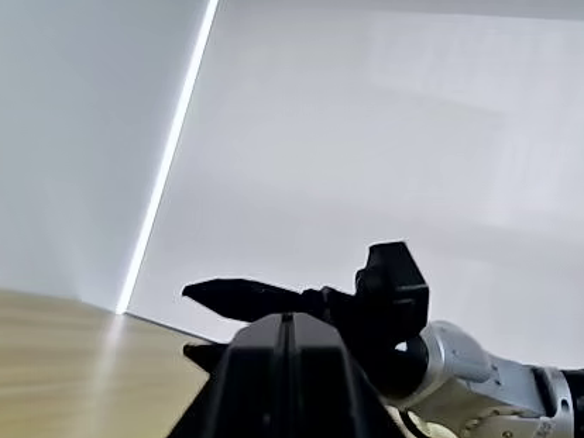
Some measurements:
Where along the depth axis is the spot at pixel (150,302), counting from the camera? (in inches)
37.1 in
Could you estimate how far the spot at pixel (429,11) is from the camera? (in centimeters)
93.2 cm
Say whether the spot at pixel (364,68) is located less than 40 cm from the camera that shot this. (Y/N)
N
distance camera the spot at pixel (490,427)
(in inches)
10.4 in
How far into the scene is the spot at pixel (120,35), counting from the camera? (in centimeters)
86.1 cm
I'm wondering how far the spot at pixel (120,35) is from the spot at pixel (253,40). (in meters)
0.281 m
